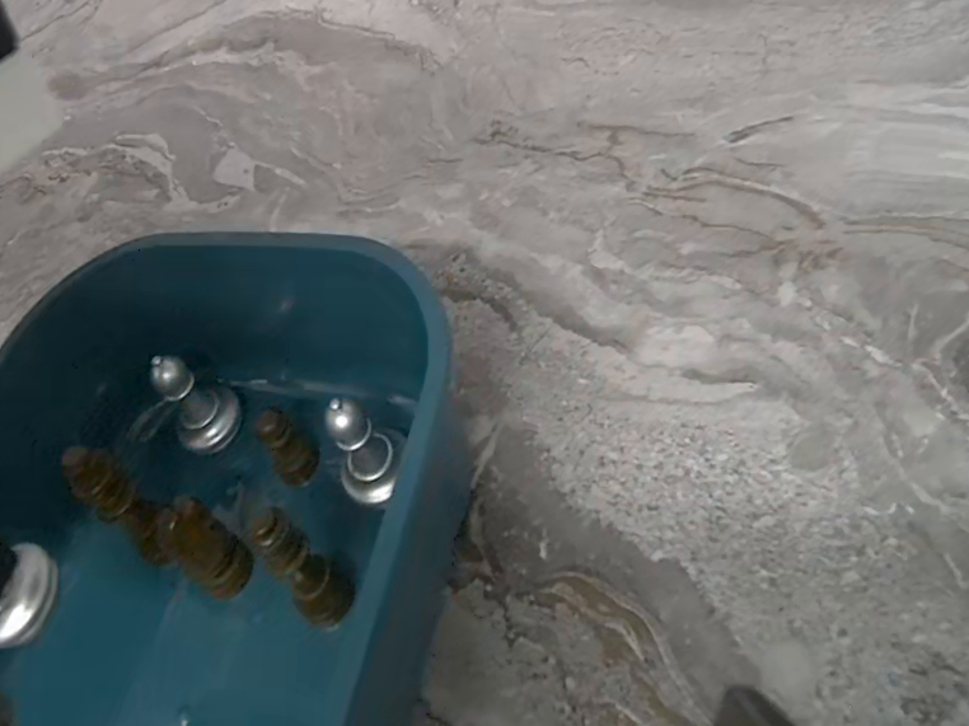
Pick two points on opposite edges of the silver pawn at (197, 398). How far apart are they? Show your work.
True size: about 3.6 cm
Edges: (178, 358), (222, 447)
Apparent size = sqrt((222 - 178)^2 + (447 - 358)^2) = 99 px
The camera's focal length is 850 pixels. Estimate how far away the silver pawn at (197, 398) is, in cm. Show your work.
Distance from the camera = focal length * true size / apparent size = 850 * 3.6 / 99 = 30.9 cm
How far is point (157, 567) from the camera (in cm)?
28.9
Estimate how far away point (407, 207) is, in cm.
36.3
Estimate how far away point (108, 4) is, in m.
0.615
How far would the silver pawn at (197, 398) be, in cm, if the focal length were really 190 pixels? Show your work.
Distance from the camera = focal length * true size / apparent size = 190 * 3.6 / 99 = 6.9 cm
